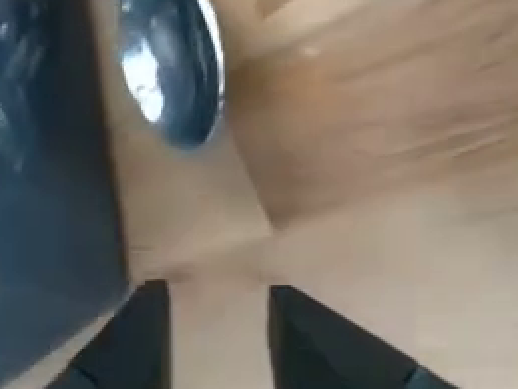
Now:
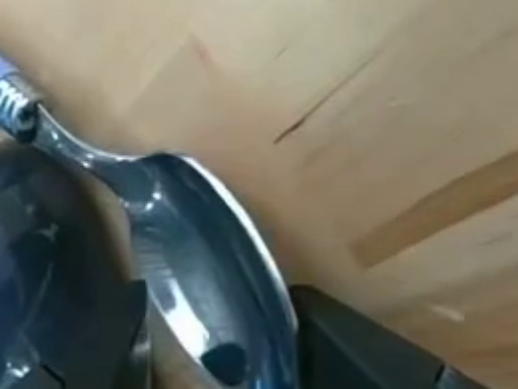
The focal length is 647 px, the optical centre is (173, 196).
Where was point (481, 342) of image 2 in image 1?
[327, 72]
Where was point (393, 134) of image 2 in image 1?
out of view
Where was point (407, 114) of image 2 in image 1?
out of view
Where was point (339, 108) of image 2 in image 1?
out of view
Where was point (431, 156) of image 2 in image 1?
out of view
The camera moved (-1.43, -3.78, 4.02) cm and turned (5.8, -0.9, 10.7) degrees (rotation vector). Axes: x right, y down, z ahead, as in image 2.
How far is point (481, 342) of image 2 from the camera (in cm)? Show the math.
Match in image 1: (327, 72)
Lens distortion: small
Without the rotation = (327, 72) rotated by (-5.8, 0.9, -10.7) degrees = (316, 111)
Shift in y = 111 - 342 = -231 px
Pixels from centre = 111 - 196 = -85 px
Depth = (focal length × move down - pixels from centre × move ahead) / shift = (647 × (-3.78) - (-85) × 4.02) / (-231) = (-2445.66 - (-341.7)) / (-231) = -2103.96 / (-231) = 9.1 cm
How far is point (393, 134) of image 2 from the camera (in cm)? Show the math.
Match in image 1: out of view, so can't triangulate
Depth ≈ 8.8 cm
